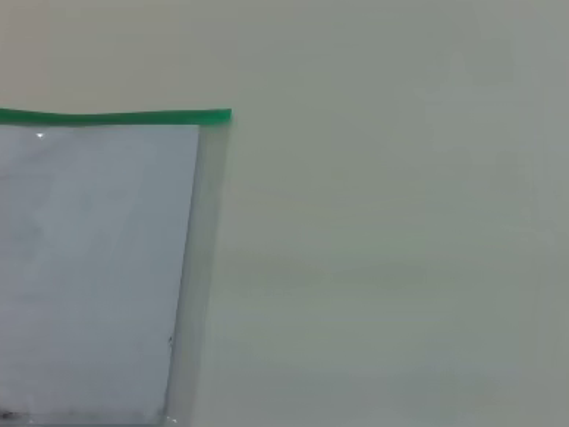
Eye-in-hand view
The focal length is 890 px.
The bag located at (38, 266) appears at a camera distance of 55.3 cm.
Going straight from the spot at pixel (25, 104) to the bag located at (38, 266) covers 12.6 cm.
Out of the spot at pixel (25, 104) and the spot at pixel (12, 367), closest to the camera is the spot at pixel (12, 367).
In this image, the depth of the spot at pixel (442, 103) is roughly 60.2 cm.
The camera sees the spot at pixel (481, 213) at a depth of 55.4 cm.
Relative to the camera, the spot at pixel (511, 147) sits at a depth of 57.8 cm.
